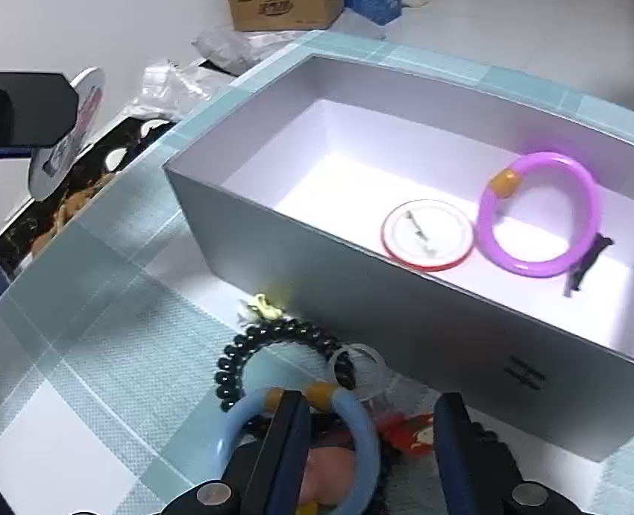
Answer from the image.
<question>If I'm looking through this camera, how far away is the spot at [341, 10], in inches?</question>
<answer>Close to 43.0 in.</answer>
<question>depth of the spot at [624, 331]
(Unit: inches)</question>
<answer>The depth is 6.0 in.</answer>
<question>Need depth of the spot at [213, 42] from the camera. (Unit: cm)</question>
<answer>Maybe 107.3 cm.</answer>
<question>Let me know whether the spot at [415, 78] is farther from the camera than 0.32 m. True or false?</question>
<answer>false</answer>
